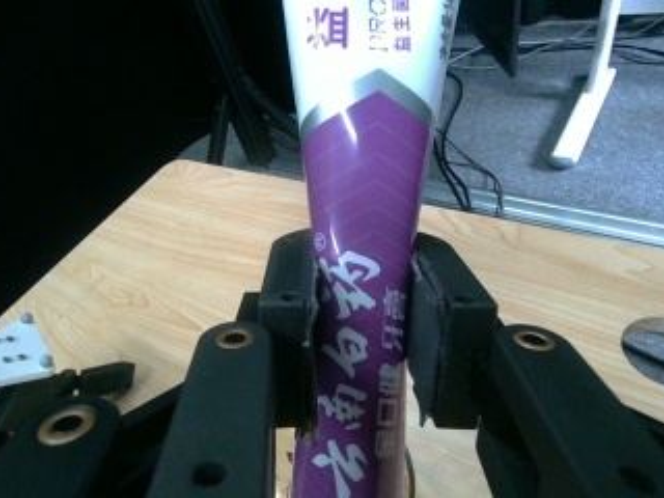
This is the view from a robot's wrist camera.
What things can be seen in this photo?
A purple and white tube, a black gripper, a wooden table, cables, a white stand leg and a grey floor
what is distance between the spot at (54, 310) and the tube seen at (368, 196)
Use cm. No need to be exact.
46 centimetres
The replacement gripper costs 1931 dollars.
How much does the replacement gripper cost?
The replacement gripper costs 1931 dollars.
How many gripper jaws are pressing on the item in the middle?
Two gripper jaws are pressing on it.
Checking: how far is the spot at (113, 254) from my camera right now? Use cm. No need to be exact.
48 centimetres
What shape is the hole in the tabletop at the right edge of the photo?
Round
